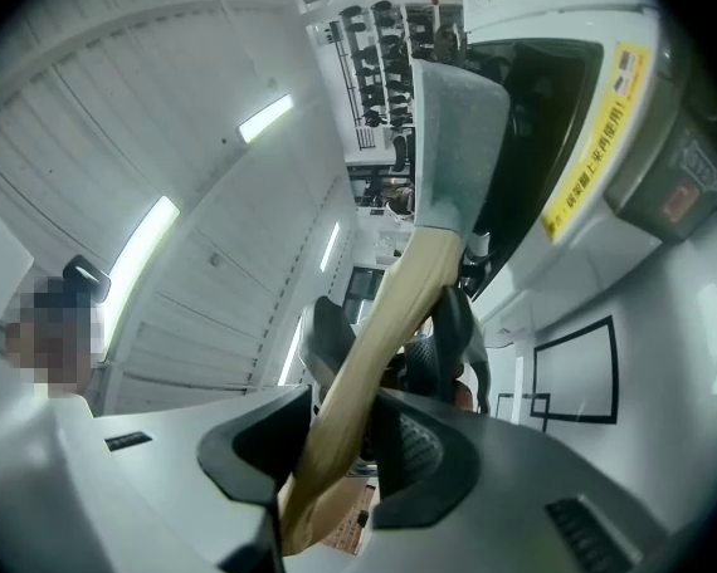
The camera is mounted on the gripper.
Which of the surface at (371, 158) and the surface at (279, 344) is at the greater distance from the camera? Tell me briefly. The surface at (371, 158) is farther.
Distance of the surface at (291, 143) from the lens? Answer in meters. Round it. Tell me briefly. The camera is 2.6 m from the surface at (291, 143).
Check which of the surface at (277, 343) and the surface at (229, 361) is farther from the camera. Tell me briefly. The surface at (277, 343) is more distant.
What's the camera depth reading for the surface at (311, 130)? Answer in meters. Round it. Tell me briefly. The depth is 2.9 m.
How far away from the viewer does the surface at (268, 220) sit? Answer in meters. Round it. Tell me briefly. Close to 2.6 m.
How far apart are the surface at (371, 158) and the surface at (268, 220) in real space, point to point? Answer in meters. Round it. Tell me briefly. Roughly 2.9 m in a straight line.
